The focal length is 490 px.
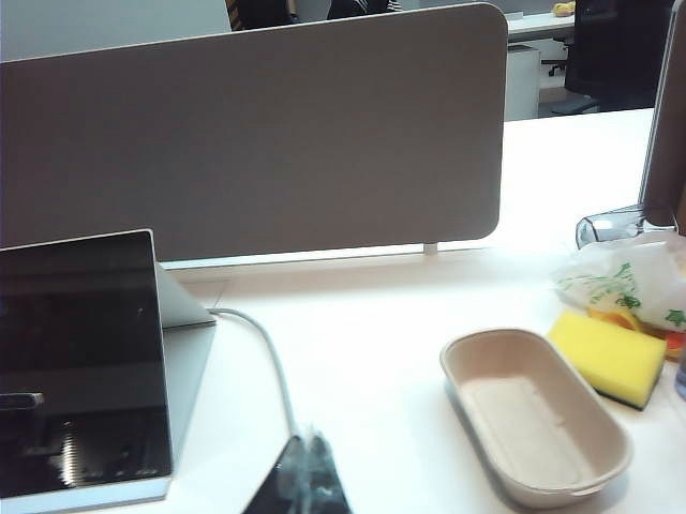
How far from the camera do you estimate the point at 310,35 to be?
23.55 inches

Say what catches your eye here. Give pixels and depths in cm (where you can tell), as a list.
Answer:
- yellow sponge [609,354]: 47.5 cm
- crumpled bag [628,280]: 52.4 cm
- beige tray [535,424]: 45.4 cm
- cable [280,372]

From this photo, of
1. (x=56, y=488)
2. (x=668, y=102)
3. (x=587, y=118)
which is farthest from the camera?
(x=587, y=118)

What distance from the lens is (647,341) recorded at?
47.4cm

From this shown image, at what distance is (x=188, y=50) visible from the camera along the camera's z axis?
0.61 m

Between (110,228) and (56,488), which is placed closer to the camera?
(56,488)

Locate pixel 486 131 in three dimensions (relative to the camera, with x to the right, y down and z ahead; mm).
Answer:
(181, -164, 646)

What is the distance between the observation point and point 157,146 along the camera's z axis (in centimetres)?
68.1

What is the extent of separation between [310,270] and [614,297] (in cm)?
41.1

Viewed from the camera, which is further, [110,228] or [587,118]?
[587,118]

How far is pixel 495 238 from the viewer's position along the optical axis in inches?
30.46

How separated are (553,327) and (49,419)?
19.92 inches

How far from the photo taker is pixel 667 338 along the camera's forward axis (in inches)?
19.94

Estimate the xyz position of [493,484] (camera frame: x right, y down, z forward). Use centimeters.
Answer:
(11.9, 18.9, 40.5)

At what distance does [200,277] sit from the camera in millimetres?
769

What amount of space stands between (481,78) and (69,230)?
0.65 m

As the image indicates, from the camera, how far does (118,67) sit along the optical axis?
0.63 m

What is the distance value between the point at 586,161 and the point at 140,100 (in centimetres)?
85.0
